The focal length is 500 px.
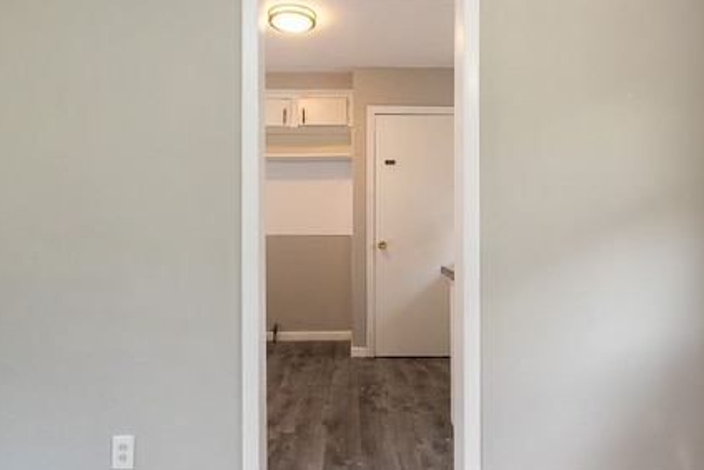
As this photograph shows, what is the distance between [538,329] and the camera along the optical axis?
6.37ft

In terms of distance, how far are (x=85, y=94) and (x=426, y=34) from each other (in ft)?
7.75

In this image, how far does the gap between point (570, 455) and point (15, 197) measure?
2.32 meters

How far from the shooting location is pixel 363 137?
4167 mm

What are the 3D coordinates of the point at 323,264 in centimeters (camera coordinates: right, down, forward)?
(-29, 27, 478)

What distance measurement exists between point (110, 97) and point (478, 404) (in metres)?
1.81

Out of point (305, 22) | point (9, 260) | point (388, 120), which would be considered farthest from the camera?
point (388, 120)

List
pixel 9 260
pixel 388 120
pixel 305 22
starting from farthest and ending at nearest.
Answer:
pixel 388 120
pixel 305 22
pixel 9 260

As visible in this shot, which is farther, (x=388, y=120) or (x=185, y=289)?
(x=388, y=120)

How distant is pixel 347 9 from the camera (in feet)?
9.69

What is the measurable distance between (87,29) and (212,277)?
105 cm

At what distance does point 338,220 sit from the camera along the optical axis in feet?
15.6

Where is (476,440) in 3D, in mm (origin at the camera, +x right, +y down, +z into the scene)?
(463, 771, 1926)

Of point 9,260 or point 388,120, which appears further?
point 388,120

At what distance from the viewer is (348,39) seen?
3494 millimetres

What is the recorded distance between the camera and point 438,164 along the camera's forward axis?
4.22 metres

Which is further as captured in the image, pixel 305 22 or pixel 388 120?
pixel 388 120

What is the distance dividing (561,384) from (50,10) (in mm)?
2393

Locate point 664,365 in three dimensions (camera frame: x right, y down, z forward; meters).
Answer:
(1.18, 0.49, 1.97)

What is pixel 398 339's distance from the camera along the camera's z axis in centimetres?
423

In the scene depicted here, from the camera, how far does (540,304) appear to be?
1939 millimetres

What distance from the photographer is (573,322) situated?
6.39 ft

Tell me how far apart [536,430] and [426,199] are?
251 centimetres
